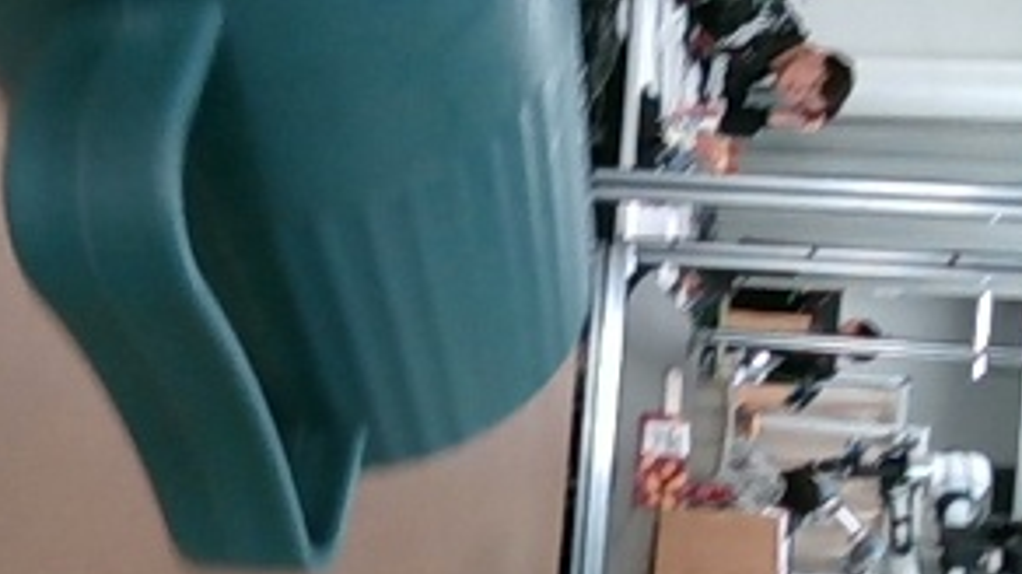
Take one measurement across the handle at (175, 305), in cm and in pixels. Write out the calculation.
Actual size ≈ 7.1 cm
Edge pixels: (76, 15), (264, 565)
Apparent size = √((264 - 76)² + (565 - 15)²) = 581 px
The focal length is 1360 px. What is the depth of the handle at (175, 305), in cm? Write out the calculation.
Distance from the camera = focal length · actual size / apparent size = 1360 · 7.1 / 581 = 16.6 cm
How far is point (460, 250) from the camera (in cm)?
17.6
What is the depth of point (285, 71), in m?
0.151
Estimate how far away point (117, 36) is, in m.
0.144
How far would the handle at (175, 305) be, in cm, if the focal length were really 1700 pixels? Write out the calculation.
Distance from the camera = focal length · actual size / apparent size = 1700 · 7.1 / 581 = 20.8 cm
